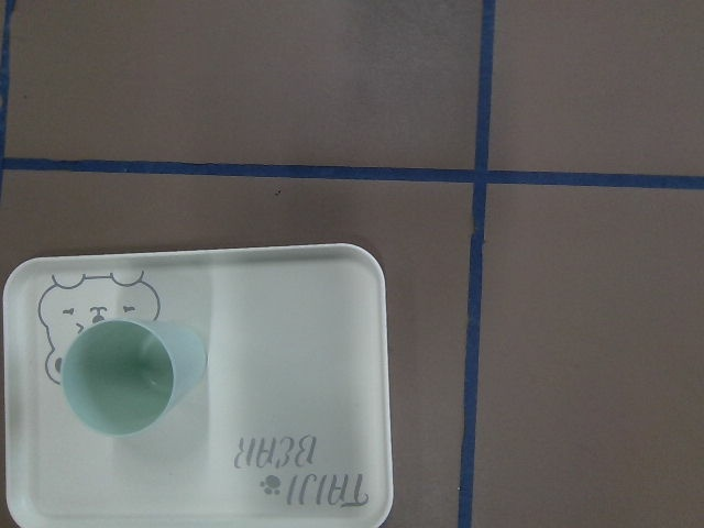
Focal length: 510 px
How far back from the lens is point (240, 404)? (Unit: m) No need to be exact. That's 0.40 meters.
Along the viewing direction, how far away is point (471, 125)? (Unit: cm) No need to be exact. It's roughly 40 centimeters from the lens.
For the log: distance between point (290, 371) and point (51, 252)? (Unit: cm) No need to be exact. Just about 22 centimeters.
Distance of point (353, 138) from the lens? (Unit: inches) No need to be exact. The depth is 16 inches.
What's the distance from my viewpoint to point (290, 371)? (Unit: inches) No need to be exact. Its depth is about 16 inches.
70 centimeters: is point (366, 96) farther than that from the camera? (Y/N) N
